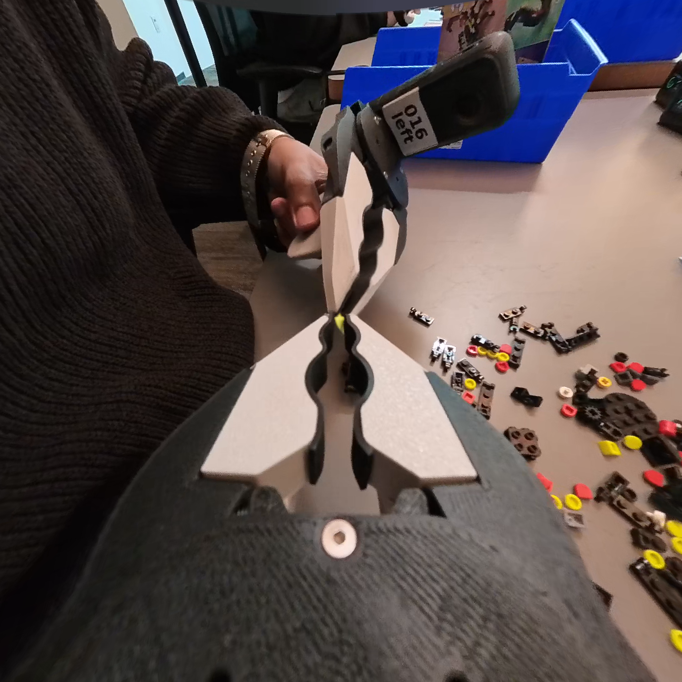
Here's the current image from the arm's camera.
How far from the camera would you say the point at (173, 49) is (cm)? 317.0
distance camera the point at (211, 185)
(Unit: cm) 28.1
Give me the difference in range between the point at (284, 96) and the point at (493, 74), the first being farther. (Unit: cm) 76.8
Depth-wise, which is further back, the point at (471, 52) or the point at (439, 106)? point at (439, 106)
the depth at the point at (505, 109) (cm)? 17.4
